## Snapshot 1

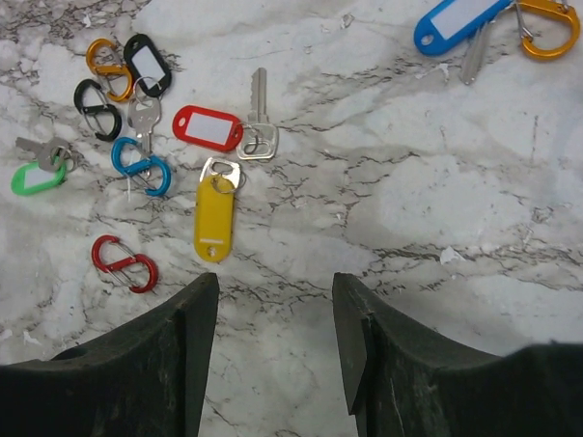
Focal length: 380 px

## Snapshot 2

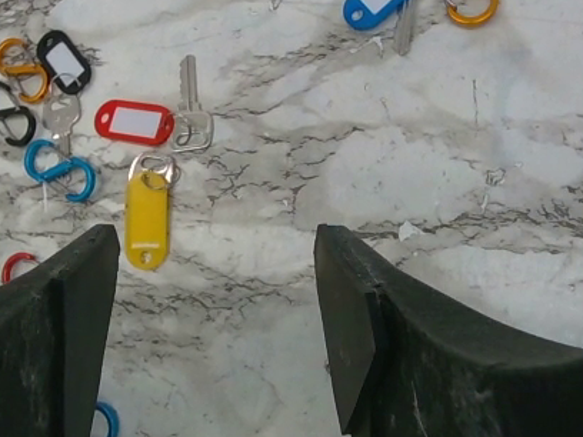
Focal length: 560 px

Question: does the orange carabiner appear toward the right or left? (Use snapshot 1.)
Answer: Left

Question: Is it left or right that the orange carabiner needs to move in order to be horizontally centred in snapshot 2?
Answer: Right

